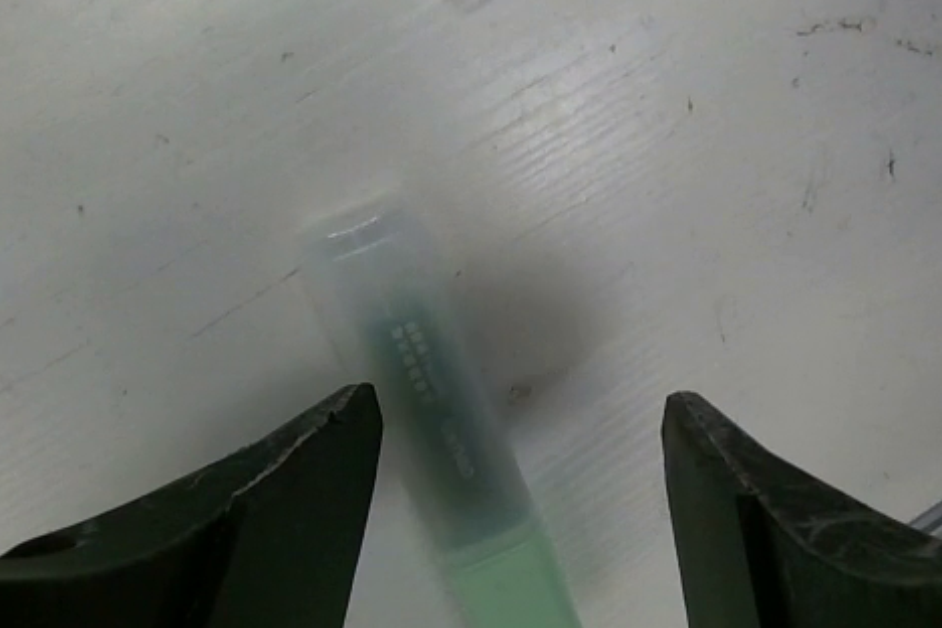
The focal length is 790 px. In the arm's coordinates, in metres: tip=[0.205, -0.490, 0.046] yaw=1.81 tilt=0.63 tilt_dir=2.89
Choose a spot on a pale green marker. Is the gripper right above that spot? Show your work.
Pale green marker: pixel (371, 268)
Spot straight below the gripper: (486, 360)
Offset right in the picture ≈ -0.023 m
Offset up in the picture ≈ 0.022 m
Picture right, in the arm's axes = (cos(yaw), sin(yaw)) = (cos(1.81), sin(1.81)) = (-0.237, 0.972)
Picture up, in the arm's axes = (-sin(yaw), cos(yaw)) = (-0.972, -0.237)
Move = offset right × picture right + offset up × picture up = -0.023 × (-0.237, 0.972) + 0.022 × (-0.972, -0.237) = (-0.016, -0.028) m
New position = tip + move = (0.205, -0.490) + (-0.016, -0.028) = (0.189, -0.518) m
Length of the move = √((-0.016)² + (-0.028)²) = 0.032 m
Lined up (within 0.02 m)? 0.032 ≥ 0.02, so no
